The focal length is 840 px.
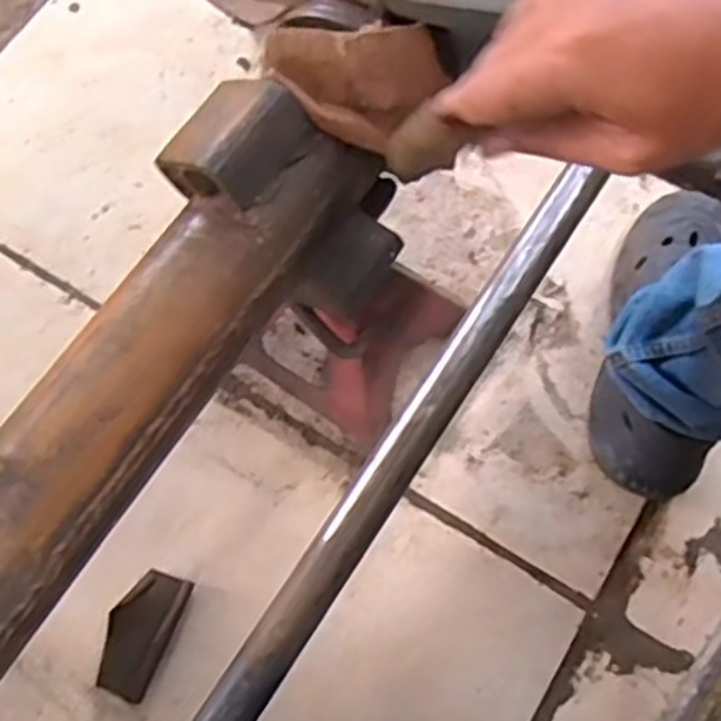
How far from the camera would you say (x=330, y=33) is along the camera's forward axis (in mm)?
451

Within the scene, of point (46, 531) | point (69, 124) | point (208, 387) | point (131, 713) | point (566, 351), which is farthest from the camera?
point (69, 124)

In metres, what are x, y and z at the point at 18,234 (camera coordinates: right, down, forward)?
(-0.339, -0.125, 0.833)

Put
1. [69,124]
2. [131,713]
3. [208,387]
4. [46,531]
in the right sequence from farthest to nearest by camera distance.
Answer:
[69,124], [131,713], [208,387], [46,531]

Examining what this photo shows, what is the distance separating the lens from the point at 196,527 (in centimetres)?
72.1

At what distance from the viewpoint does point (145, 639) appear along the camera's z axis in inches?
26.98

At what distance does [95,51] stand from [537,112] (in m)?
0.737

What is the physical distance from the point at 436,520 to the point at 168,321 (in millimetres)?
365

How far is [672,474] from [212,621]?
0.392 m

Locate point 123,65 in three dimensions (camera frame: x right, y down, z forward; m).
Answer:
(-0.252, -0.314, 0.893)

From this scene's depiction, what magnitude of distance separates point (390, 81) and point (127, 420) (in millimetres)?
228

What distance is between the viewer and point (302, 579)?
0.351 meters

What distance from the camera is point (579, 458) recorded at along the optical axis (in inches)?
28.75

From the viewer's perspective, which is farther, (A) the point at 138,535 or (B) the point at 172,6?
(B) the point at 172,6

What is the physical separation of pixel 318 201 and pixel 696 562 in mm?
462

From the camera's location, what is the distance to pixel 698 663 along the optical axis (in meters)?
0.659

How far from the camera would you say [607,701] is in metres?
0.665

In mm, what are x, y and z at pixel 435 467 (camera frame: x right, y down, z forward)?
(66, 94, 736)

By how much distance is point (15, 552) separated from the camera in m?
0.393

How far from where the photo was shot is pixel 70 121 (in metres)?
0.866

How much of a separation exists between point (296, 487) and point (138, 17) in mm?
552

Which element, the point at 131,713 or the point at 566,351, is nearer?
the point at 131,713

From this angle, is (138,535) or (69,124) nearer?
(138,535)
